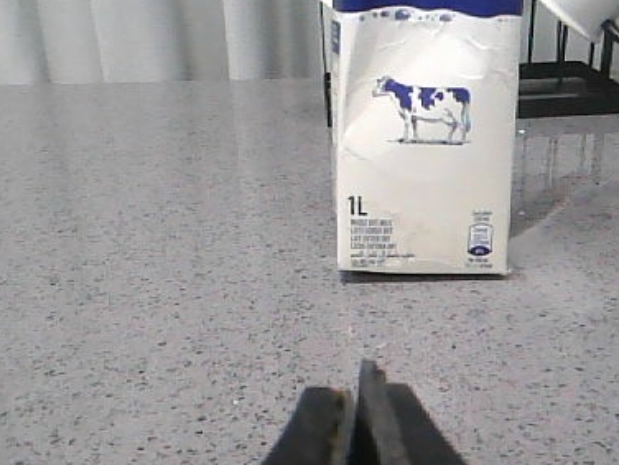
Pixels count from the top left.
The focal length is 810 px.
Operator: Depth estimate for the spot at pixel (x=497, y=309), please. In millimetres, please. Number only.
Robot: 328
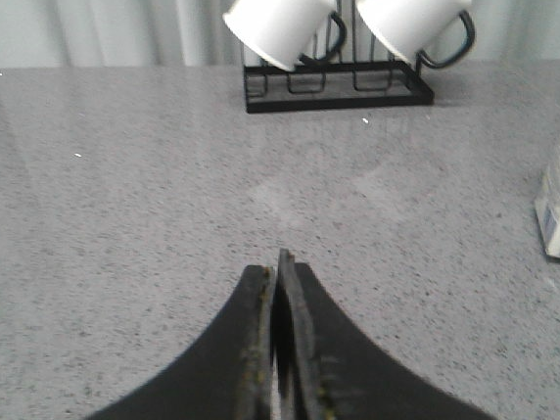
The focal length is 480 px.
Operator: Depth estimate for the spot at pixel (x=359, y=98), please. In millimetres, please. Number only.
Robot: 570
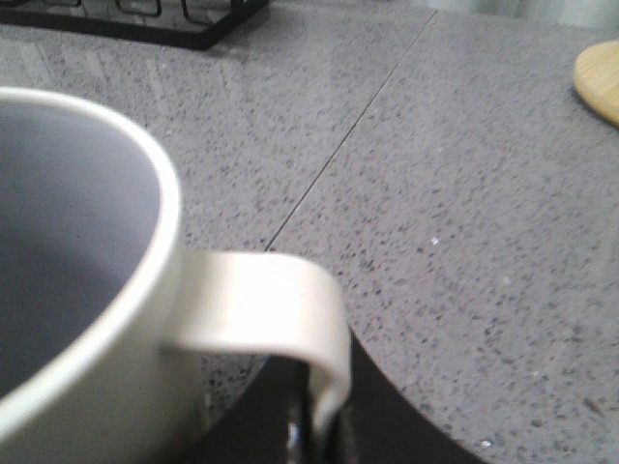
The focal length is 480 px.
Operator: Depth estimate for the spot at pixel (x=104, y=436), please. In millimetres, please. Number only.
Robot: 64
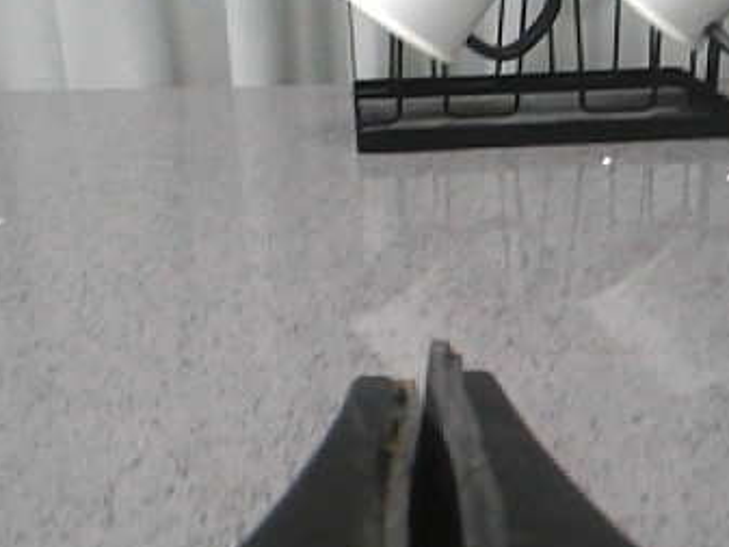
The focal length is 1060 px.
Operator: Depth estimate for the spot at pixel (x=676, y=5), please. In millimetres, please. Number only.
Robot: 552
